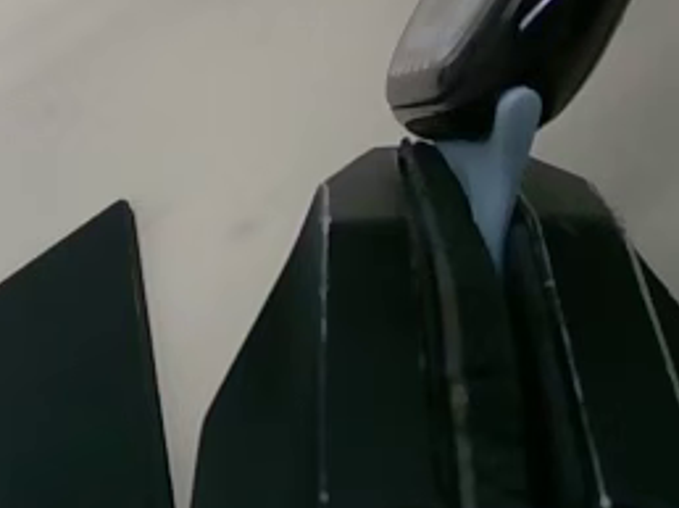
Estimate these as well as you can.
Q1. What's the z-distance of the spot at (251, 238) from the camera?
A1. 21.6 cm

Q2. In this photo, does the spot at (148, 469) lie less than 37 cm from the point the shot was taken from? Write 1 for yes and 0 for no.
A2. 1

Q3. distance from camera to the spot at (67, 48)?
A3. 28.2 cm

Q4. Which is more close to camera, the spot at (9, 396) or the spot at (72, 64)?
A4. the spot at (9, 396)

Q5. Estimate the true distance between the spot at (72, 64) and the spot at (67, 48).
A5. 0.7 cm

